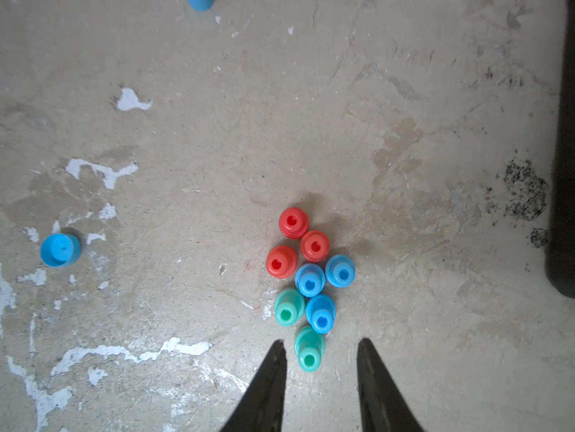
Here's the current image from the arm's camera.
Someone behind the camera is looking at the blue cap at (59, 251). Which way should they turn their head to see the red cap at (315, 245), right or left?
right
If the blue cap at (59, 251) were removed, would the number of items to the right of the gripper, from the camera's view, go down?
no
